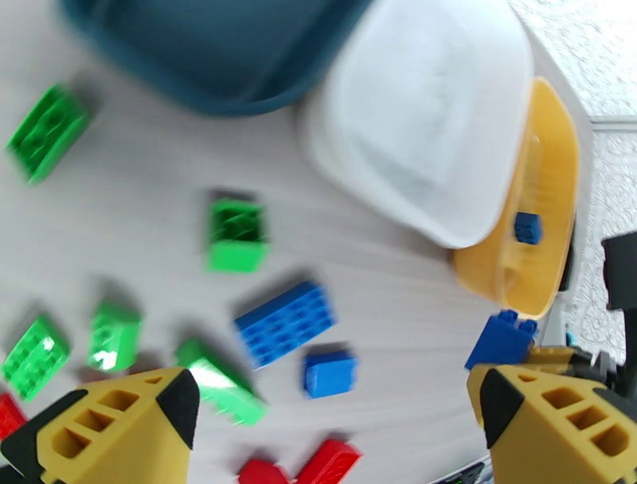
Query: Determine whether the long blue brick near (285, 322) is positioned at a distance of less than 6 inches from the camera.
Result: No.
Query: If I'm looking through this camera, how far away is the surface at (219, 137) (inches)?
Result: Around 7.6 inches.
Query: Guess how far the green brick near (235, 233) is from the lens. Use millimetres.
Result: Around 189 millimetres.
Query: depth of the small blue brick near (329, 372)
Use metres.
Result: Around 0.235 metres.
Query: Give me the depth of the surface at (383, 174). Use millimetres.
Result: Around 253 millimetres.
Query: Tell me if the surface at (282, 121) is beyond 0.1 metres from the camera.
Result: Yes.
